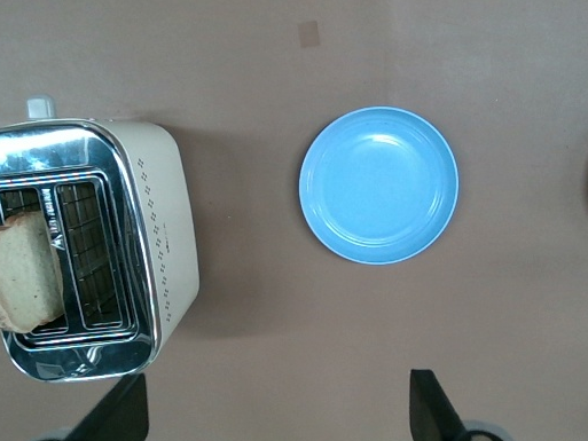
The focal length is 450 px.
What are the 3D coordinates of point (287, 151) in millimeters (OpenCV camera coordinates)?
(-8, -87, 565)

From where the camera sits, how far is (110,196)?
1.312 ft

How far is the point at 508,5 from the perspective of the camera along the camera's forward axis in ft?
1.712

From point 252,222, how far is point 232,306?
0.121 m

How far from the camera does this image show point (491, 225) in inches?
22.75

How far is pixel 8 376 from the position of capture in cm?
64.0

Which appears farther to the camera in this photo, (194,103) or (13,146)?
(194,103)

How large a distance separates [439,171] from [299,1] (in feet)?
0.881

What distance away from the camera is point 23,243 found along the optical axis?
39.6 cm

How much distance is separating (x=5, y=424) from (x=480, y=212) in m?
0.734

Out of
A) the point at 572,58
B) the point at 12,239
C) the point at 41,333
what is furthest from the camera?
the point at 572,58

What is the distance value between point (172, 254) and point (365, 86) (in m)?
0.305

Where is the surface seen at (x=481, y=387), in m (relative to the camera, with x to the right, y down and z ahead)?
(0.269, 0.240, 0.627)

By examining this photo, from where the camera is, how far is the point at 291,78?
54.6 cm

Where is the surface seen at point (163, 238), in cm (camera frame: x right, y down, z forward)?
(-13.2, 1.9, 45.6)

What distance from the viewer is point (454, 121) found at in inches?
21.73

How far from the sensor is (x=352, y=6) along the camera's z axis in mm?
527

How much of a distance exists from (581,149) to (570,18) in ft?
0.531

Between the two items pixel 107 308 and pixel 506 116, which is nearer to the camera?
pixel 107 308

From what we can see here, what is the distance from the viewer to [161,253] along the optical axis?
0.445 meters

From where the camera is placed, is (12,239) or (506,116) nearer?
(12,239)

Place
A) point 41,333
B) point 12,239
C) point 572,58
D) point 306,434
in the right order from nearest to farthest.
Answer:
point 12,239
point 41,333
point 572,58
point 306,434

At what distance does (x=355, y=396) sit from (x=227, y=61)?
1.600 ft
